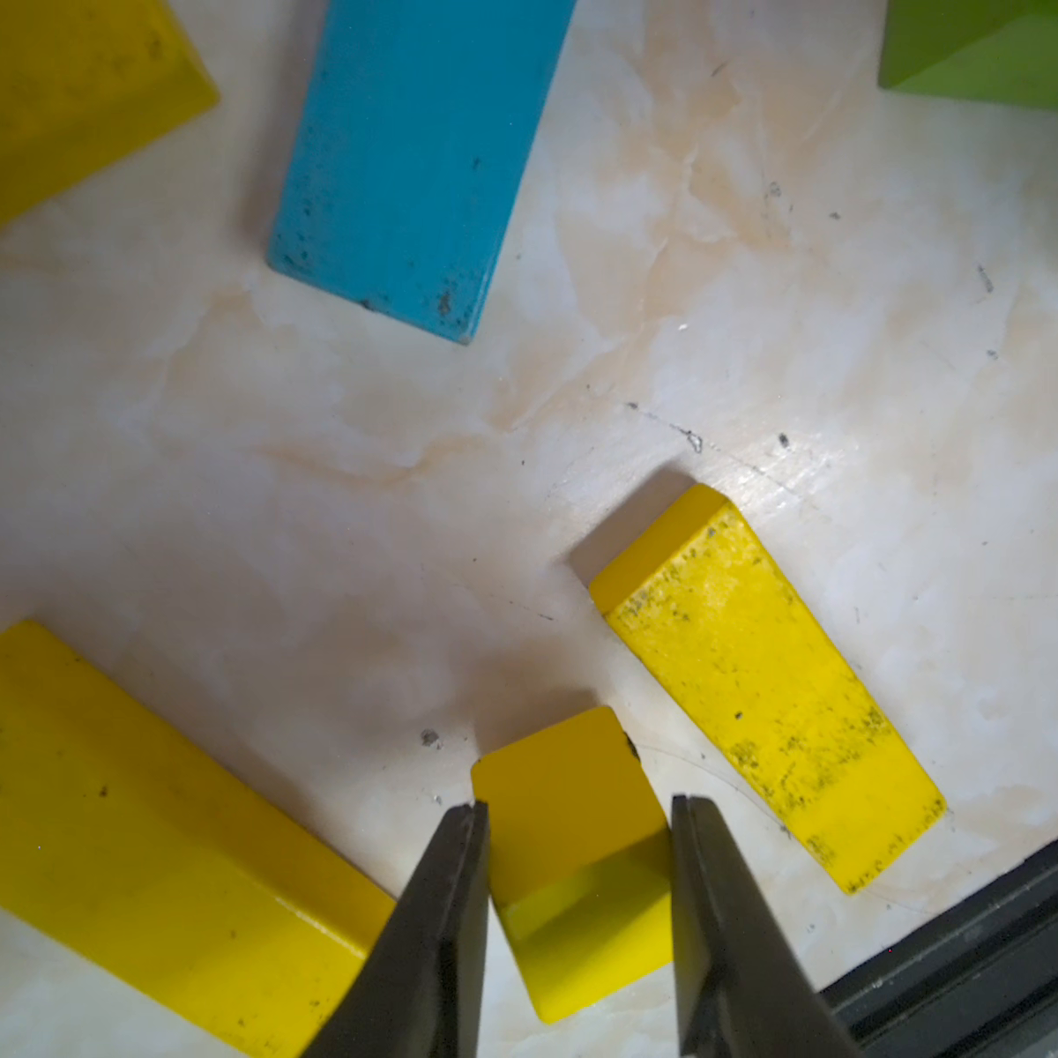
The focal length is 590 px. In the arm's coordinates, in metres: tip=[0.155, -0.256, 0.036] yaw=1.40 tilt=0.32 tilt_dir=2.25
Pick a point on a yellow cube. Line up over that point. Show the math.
Yellow cube: pixel (583, 865)
Going straight down, the gripper lands at: (570, 841)
Gap right in the image ~ 0.001 m
Gap up in the image ~ 0.000 m
Image right, in the arm's axes = (cos(yaw), sin(yaw)) = (cos(1.40), sin(1.40)) = (0.170, 0.985)
Image up, in the arm's axes = (-sin(yaw), cos(yaw)) = (-0.985, 0.170)
Move = gap right * image right + gap up * image up = 0.001 * (0.170, 0.985) + 0.000 * (-0.985, 0.170) = (0.000, 0.001) m
Target = tip + move = (0.155, -0.256) + (0.000, 0.001) = (0.155, -0.255) m
Distance to move = sqrt(0.000**2 + 0.001**2) = 0.001 m
Lined up before moving (within 0.02 m)? 0.001 < 0.02, so yes
